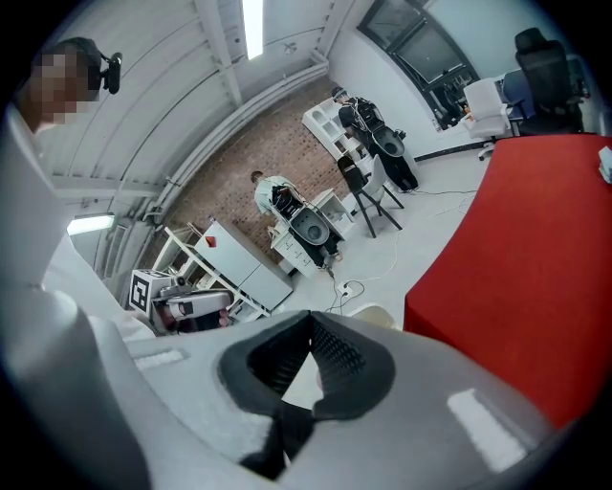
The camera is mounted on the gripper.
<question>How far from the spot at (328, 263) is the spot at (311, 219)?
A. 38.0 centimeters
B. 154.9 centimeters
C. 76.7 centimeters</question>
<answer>C.</answer>
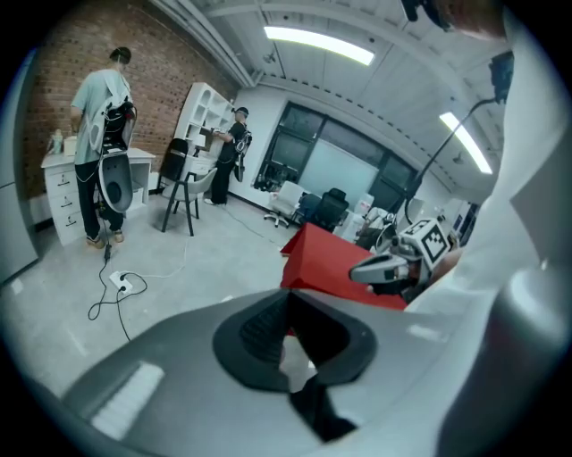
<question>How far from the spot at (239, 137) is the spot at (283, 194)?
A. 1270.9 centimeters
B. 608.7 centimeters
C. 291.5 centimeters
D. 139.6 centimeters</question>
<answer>D.</answer>
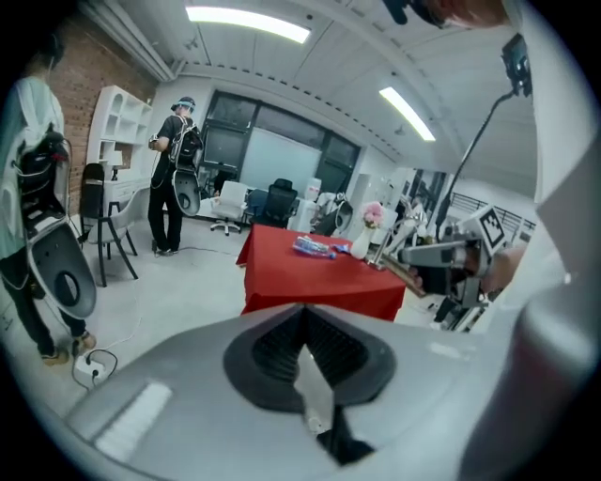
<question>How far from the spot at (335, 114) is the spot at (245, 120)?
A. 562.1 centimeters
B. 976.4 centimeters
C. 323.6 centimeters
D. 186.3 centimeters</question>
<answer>D.</answer>
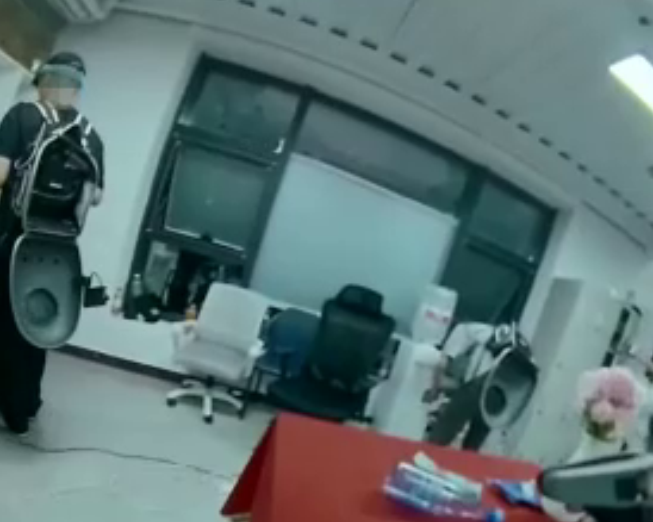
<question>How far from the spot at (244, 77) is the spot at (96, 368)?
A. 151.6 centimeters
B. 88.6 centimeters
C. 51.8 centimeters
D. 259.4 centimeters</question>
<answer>D.</answer>
